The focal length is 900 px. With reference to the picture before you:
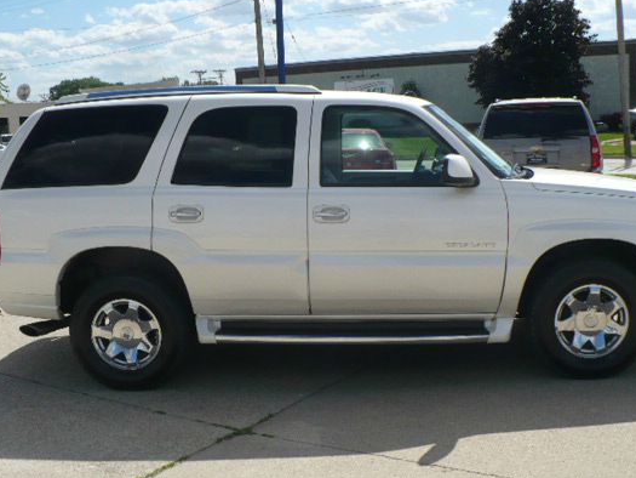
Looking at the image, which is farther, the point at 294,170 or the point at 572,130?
the point at 572,130

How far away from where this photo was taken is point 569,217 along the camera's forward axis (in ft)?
18.9

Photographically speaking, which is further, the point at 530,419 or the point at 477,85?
the point at 477,85

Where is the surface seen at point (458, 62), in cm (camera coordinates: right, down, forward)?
(933, -1170, 5993)

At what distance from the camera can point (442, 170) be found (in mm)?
5745

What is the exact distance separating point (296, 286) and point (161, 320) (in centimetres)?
92

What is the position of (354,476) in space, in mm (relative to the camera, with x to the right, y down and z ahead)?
(181, 1182, 4478)

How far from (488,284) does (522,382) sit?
2.40 ft

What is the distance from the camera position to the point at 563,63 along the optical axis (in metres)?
49.2

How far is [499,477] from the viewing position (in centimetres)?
440

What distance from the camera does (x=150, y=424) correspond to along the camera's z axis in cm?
542

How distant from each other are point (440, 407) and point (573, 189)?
165 centimetres

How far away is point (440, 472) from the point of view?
14.7ft

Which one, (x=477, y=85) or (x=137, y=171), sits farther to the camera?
(x=477, y=85)

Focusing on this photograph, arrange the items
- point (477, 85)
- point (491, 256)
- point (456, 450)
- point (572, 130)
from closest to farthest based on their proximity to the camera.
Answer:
point (456, 450) < point (491, 256) < point (572, 130) < point (477, 85)

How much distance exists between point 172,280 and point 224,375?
821 mm

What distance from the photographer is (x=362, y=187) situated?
229 inches

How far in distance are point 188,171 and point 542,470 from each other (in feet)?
9.73

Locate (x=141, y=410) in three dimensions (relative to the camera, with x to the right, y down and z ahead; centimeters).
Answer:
(-111, 108, 569)

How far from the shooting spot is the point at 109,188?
237 inches

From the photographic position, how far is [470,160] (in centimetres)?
585

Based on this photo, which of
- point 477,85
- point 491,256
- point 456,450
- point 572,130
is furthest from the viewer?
point 477,85

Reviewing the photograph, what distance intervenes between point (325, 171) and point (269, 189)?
0.38 meters
